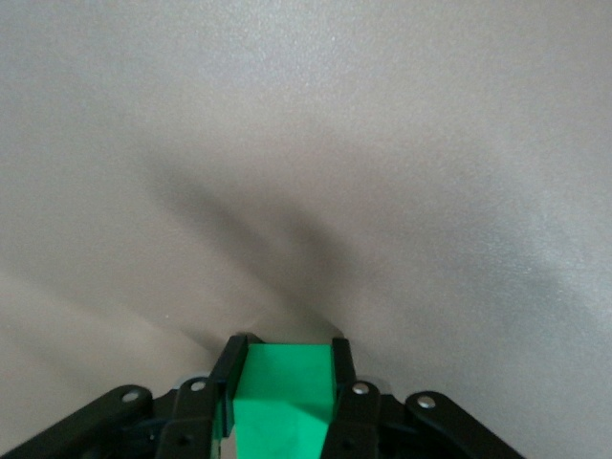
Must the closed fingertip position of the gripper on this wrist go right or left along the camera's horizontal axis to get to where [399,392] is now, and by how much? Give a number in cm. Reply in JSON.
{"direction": "right", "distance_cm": 4.8}

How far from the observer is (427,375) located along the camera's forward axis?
0.15m

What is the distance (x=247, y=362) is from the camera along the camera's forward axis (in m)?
0.14

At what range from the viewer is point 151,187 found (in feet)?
0.46

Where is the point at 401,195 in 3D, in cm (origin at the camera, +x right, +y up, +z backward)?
(3.3, 1.4, -13.3)

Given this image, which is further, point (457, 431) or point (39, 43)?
point (39, 43)

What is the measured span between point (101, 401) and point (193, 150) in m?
0.09

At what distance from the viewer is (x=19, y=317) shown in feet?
0.52

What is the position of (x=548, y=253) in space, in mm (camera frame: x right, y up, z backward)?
(87, -7, -134)

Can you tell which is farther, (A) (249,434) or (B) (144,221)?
(B) (144,221)

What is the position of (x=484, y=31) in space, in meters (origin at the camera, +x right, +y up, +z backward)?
(0.056, 0.065, -0.117)

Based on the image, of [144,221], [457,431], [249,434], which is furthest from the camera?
[144,221]

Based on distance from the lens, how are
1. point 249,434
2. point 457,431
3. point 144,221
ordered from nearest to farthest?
point 457,431 → point 249,434 → point 144,221

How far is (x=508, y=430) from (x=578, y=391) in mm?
32

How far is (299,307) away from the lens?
0.485ft

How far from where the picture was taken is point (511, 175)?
0.13 m

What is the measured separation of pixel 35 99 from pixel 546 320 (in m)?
0.21

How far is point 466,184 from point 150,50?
119mm

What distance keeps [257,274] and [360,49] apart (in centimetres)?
8.9

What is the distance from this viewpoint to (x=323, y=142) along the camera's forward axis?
0.13 m

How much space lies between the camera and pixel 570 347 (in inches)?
5.62

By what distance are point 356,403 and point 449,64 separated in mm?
111

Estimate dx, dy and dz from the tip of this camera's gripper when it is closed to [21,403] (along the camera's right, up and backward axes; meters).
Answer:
(-0.123, -0.016, -0.006)

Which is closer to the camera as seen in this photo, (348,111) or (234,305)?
(348,111)

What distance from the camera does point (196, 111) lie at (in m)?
0.13

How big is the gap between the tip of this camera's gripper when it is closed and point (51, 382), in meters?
0.11
